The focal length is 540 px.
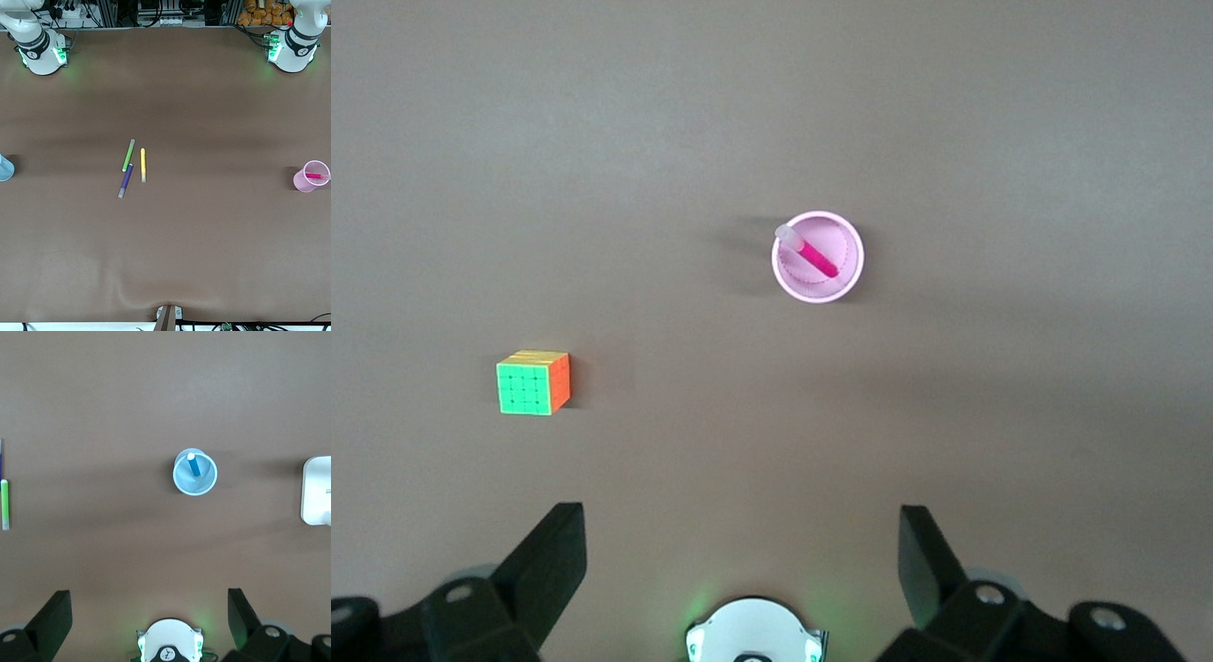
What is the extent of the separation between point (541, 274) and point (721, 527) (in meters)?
0.391

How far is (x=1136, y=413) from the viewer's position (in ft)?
2.156

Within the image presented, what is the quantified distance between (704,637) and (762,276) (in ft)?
1.621

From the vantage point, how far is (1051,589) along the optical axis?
718 millimetres

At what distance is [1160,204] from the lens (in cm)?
59.7

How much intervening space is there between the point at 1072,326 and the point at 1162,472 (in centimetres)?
23.7

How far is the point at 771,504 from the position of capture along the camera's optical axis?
694mm

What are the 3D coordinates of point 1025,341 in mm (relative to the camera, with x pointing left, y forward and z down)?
(-298, 637, 5)

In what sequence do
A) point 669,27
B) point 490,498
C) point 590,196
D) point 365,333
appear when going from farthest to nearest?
point 490,498
point 365,333
point 590,196
point 669,27

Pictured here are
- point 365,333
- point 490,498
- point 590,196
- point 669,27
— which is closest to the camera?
point 669,27

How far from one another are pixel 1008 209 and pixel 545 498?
67.5 centimetres

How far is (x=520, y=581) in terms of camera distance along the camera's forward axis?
4.53 inches

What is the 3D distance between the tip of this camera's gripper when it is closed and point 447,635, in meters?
0.087

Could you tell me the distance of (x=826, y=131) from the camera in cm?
58.4

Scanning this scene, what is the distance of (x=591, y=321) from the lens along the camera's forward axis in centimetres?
63.9

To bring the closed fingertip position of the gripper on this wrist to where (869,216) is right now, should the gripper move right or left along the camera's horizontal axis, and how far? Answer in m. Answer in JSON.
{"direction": "right", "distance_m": 0.116}

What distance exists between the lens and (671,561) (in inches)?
28.27

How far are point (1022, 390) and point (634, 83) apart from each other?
57.2 centimetres

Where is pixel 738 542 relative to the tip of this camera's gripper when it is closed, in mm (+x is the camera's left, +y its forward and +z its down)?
(39, 544, 211)

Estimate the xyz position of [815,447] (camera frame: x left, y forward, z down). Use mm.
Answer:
(-50, 673, 139)

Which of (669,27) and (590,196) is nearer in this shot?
(669,27)

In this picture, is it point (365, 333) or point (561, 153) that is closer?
point (561, 153)

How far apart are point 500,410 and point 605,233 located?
0.265 metres

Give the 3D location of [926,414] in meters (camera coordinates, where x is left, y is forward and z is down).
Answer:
(-0.187, 0.661, 0.096)

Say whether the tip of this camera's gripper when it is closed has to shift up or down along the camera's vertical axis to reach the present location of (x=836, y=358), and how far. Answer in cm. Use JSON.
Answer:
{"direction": "up", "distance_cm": 3.5}

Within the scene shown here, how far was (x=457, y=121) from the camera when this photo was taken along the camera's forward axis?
587 millimetres
